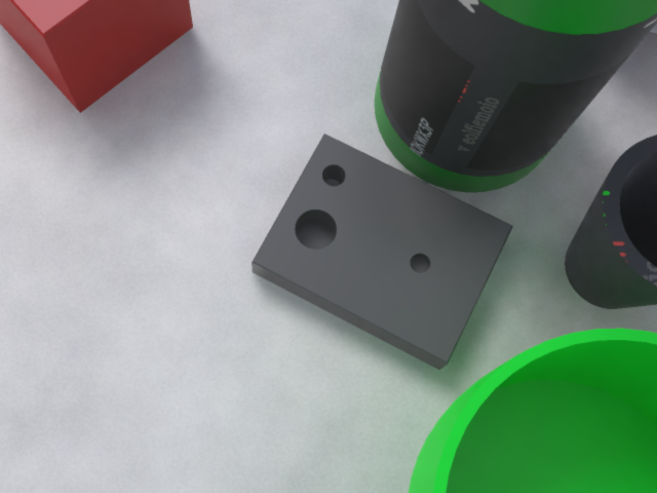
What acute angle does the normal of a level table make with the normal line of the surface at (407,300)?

approx. 0 deg

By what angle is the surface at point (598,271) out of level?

approx. 81 deg

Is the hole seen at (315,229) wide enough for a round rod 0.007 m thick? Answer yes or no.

yes

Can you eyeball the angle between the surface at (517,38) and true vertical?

approx. 0 deg

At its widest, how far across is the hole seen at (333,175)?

approx. 0.008 m

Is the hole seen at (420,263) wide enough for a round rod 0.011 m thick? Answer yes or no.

no

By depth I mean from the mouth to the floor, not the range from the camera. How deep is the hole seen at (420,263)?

approx. 0.004 m

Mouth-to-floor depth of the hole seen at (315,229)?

approx. 0.009 m

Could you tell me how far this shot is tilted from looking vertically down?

approx. 17 deg

